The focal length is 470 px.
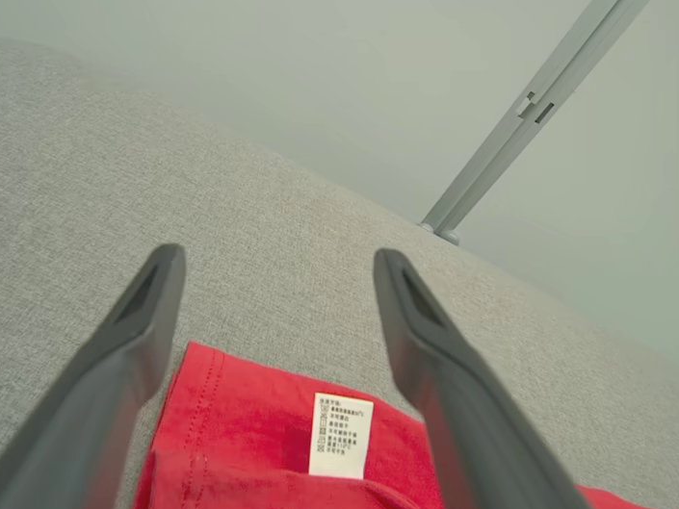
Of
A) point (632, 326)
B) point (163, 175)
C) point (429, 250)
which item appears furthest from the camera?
point (632, 326)

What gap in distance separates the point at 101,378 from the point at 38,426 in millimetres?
11

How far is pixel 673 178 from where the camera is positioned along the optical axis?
0.81 metres

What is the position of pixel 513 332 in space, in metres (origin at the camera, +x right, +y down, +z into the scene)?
(0.139, 0.062, 0.404)

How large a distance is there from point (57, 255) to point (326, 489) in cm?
16.8

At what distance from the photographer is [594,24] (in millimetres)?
673

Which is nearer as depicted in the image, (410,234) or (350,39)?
(410,234)

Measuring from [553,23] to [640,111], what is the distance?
0.20 m

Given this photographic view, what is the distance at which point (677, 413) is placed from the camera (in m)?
0.46

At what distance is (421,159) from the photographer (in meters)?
0.77

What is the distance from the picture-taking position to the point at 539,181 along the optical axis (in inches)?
31.80

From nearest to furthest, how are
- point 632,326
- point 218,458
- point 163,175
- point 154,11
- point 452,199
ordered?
point 218,458
point 163,175
point 154,11
point 452,199
point 632,326

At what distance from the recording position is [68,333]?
19.7 centimetres

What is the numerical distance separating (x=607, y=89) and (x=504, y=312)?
0.48 metres

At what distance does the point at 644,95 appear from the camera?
0.73m

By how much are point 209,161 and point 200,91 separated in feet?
1.31

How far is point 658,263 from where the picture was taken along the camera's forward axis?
0.89 metres

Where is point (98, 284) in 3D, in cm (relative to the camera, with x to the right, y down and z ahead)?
(-12.0, 1.5, 22.3)

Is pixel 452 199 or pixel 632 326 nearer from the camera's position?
pixel 452 199

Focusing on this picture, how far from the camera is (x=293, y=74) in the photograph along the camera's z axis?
2.277ft

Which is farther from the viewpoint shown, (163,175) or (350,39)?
(350,39)

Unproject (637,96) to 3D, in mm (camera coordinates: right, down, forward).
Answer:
(431, -231, 734)

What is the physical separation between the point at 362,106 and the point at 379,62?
0.222 feet
